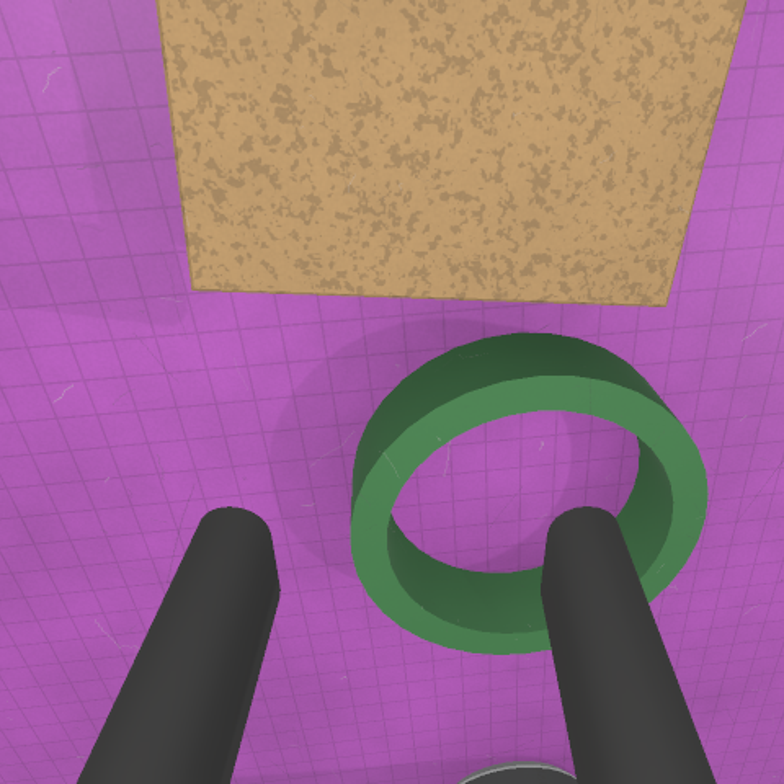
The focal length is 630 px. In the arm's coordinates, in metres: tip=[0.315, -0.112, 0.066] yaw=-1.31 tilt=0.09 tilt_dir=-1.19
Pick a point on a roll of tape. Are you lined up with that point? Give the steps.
Roll of tape: pixel (484, 396)
Spot straight below the gripper: (393, 338)
Error right in the picture ≈ 0.020 m
Error up in the picture ≈ -0.004 m
Picture right, in the arm's axes = (cos(yaw), sin(yaw)) = (cos(-1.31), sin(-1.31)) = (0.258, -0.966)
Picture up, in the arm's axes = (-sin(yaw), cos(yaw)) = (0.966, 0.258)
Move = error right × picture right + error up × picture up = 0.020 × (0.258, -0.966) + (-0.004) × (0.966, 0.258) = (0.001, -0.020) m
Goal = tip + move = (0.315, -0.112) + (0.001, -0.020) = (0.316, -0.132) m
Length of the move = √(0.001² + (-0.020)²) = 0.02002 m
Lined up (within 0.02 m)? 0.02002 ≥ 0.02, so no
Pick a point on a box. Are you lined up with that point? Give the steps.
Box: pixel (443, 144)
Spot straight below the gripper: (393, 338)
Error right in the picture ≈ 0.009 m
Error up in the picture ≈ 0.050 m
Picture right, in the arm's axes = (cos(yaw), sin(yaw)) = (cos(-1.31), sin(-1.31)) = (0.258, -0.966)
Picture up, in the arm's axes = (-sin(yaw), cos(yaw)) = (0.966, 0.258)
Move = error right × picture right + error up × picture up = 0.009 × (0.258, -0.966) + 0.050 × (0.966, 0.258) = (0.051, 0.004) m
Goal = tip + move = (0.315, -0.112) + (0.051, 0.004) = (0.366, -0.108) m
Length of the move = √(0.051² + 0.004²) = 0.051 m
Lined up (within 0.02 m)? 0.051 ≥ 0.02, so no
